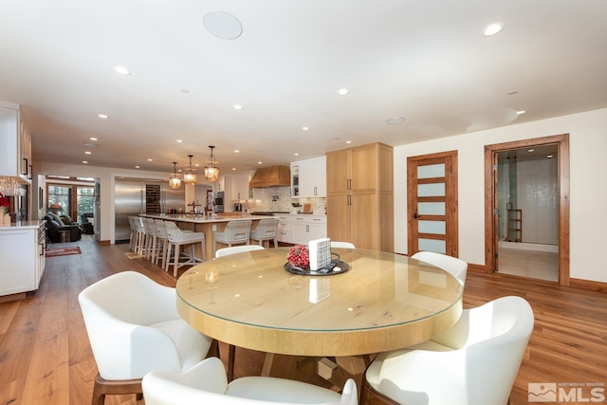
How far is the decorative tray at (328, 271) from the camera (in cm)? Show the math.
Opposite edges: (285, 270), (349, 266)
Physical span ≈ 36.9 cm
Span in pixels = √((349 - 285)² + (270 - 266)²) = 64 px
Focal length ≈ 260 px
Depth = focal length × physical span / span in pixels = 260 × 36.9 / 64 = 149.9 cm
